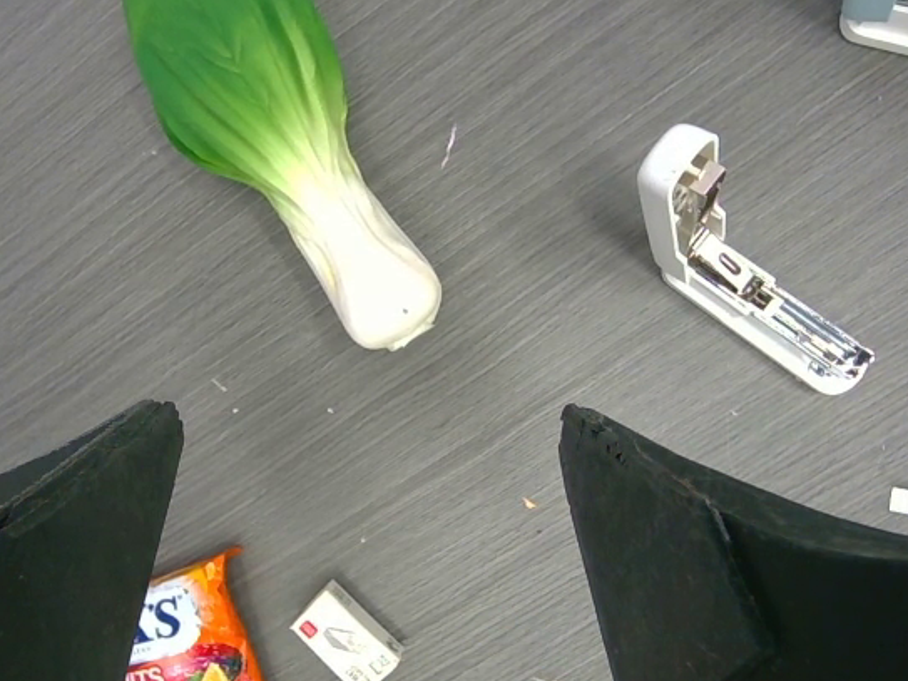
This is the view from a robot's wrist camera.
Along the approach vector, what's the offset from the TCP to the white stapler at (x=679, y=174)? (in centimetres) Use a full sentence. The axial distance from the jaws to the white stapler at (x=679, y=174) is 11.0 centimetres.
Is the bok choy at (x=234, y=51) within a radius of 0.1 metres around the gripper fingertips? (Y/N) N.
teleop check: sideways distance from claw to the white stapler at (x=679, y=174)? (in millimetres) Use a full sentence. To line the gripper up with the white stapler at (x=679, y=174), it needs to move 110 millimetres right.
